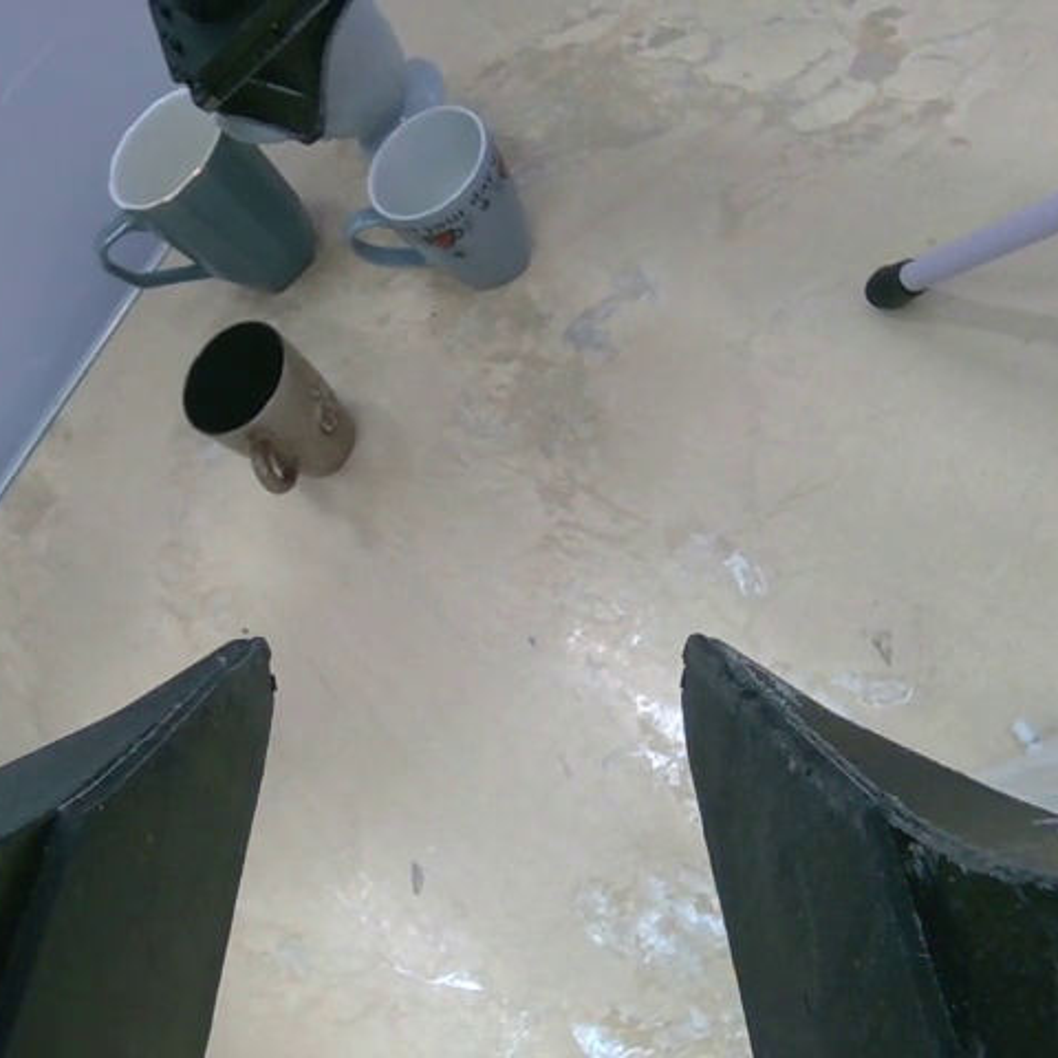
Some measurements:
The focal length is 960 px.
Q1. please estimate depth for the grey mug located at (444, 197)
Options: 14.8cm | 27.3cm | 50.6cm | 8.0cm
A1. 50.6cm

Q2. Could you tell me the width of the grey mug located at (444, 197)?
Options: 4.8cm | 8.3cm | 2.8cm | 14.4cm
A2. 8.3cm

